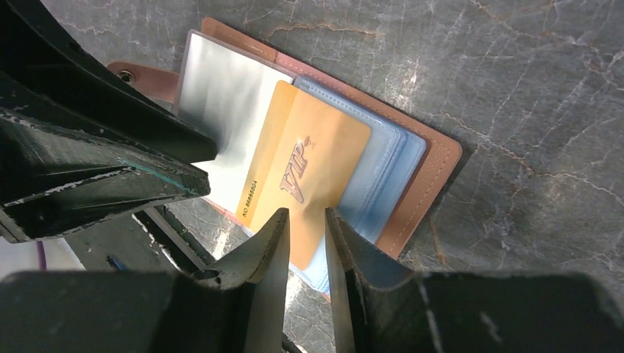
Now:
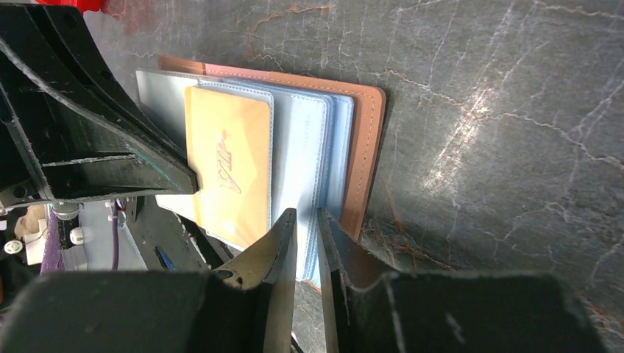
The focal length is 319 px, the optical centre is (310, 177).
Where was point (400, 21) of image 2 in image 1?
[463, 68]
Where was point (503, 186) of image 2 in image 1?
[555, 235]
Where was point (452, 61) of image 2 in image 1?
[516, 118]
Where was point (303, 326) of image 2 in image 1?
[318, 344]
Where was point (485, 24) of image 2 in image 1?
[555, 90]
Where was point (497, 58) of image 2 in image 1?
[563, 123]
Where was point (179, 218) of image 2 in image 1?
[146, 227]
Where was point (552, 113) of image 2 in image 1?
[609, 180]
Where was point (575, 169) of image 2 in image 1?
[623, 229]
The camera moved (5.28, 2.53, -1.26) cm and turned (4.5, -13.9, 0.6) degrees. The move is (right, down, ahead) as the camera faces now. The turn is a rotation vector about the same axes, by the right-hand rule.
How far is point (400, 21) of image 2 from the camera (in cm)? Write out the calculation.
Match in image 1: (463, 68)
Lens distortion: small
Without the rotation = (463, 68) rotated by (-4.5, 13.9, -0.6) degrees = (566, 78)
Parallax in x = 566 − 400 = 166 px
Pixels from centre = 566 − 310 = 256 px
Depth = (focal length × move right − pixels from centre × move ahead) / parallax = (319 × 5.28 − 256 × (-1.26)) / 166 = (1684.32 − (-322.56)) / 166 = 2006.88 / 166 = 12.1 cm
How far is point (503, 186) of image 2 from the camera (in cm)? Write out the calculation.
Match in image 1: (555, 235)
Lens distortion: small
Without the rotation = (555, 235) rotated by (-4.5, 13.9, -0.6) degrees = (719, 278)
Parallax in x = 719 − 503 = 216 px
Pixels from centre = 719 − 310 = 409 px
Depth = (focal length × move right − pixels from centre × move ahead) / parallax = (319 × 5.28 − 409 × (-1.26)) / 216 = (1684.32 − (-515.34)) / 216 = 2199.66 / 216 = 10.2 cm
